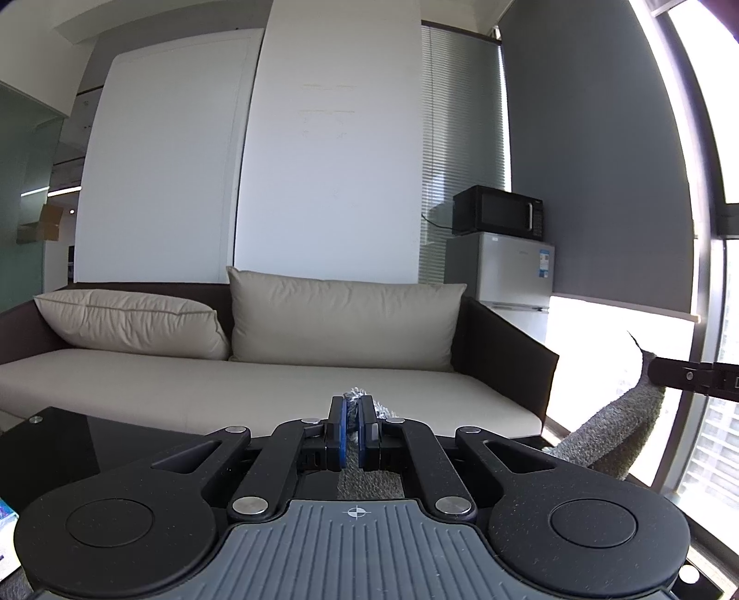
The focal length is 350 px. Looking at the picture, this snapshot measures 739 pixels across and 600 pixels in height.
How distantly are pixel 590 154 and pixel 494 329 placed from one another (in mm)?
923

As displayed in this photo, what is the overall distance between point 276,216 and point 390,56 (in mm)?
1105

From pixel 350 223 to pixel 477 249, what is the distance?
610mm

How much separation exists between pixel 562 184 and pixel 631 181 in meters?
0.447

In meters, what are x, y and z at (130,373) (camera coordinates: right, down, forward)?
(-0.800, 0.200, 1.005)

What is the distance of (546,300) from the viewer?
1472 millimetres

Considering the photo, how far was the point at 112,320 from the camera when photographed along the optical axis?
3.811 feet

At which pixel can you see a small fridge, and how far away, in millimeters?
(513,268), 1461 millimeters

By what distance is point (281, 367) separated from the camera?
1.266 meters

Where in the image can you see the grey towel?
(614, 439)

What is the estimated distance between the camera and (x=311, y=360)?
1345 millimetres

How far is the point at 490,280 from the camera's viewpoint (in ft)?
4.837

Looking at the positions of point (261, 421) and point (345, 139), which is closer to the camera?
point (261, 421)

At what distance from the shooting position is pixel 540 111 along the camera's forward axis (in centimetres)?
140.9

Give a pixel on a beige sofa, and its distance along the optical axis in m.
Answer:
(259, 388), 1.032 m

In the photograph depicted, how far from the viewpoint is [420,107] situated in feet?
4.962

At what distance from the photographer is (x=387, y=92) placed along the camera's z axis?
1.498 meters

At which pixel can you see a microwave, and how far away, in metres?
(499, 210), 1.537 metres

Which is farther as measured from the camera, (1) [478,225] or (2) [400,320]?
(1) [478,225]

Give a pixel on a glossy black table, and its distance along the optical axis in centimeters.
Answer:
(93, 443), 50.7 centimeters

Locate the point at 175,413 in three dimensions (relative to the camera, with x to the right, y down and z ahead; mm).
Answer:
(-477, 256, 788)

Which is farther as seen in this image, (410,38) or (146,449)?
(410,38)
